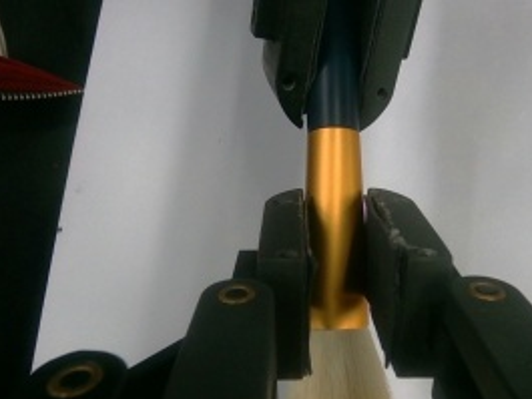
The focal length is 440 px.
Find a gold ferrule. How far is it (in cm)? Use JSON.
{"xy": [332, 179], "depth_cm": 9.5}
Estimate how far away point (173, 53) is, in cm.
20.7
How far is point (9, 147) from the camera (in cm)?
18.8
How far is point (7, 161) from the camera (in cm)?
18.7
